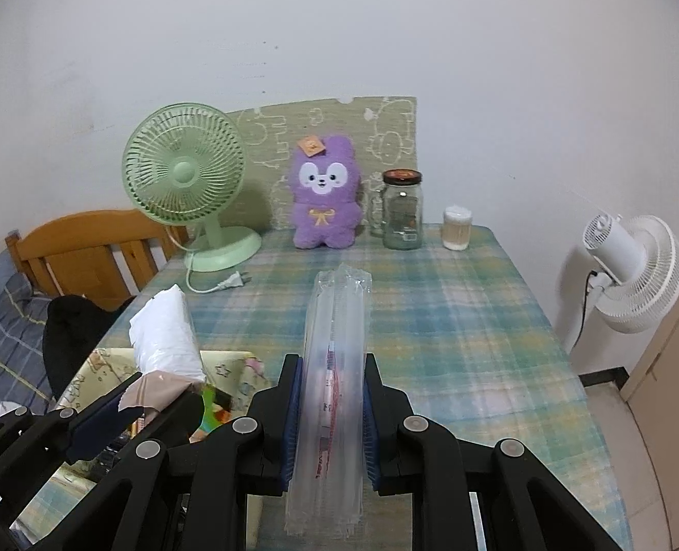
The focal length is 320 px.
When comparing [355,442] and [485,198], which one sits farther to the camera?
[485,198]

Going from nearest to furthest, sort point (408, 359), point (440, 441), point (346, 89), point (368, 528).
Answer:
1. point (440, 441)
2. point (368, 528)
3. point (408, 359)
4. point (346, 89)

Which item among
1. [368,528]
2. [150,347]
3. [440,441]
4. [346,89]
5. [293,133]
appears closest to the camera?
[440,441]

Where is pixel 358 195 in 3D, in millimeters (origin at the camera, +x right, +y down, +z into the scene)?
(40, -170, 660)

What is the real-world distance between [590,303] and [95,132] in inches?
51.15

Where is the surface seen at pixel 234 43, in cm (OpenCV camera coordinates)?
(-20.7, -47.5, 49.1)

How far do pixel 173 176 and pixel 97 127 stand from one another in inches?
17.63

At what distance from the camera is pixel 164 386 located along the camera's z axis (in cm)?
11.1

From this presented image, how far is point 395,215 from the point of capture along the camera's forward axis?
0.56 metres

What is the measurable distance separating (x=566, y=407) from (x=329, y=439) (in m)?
0.33

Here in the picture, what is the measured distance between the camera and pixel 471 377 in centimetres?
32.9

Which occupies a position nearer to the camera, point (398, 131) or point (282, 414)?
point (282, 414)

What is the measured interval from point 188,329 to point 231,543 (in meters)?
0.12

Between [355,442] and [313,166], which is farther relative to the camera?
[313,166]

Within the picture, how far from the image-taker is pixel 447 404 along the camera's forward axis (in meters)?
0.30

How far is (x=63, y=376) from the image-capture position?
1.877 ft

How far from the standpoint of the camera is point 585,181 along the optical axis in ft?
1.89

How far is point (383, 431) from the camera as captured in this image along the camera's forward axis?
0.07 metres

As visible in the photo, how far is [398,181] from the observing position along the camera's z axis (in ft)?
1.72

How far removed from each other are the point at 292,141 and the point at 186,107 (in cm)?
25.2

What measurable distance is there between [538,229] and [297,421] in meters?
0.78

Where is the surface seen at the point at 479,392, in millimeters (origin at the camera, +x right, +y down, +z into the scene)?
(155, 128, 309)

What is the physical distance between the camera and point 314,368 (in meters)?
0.10
